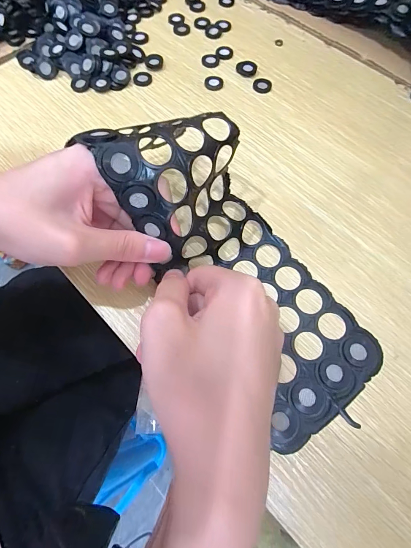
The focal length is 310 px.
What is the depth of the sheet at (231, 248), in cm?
20.4
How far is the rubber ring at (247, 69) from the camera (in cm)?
31.9
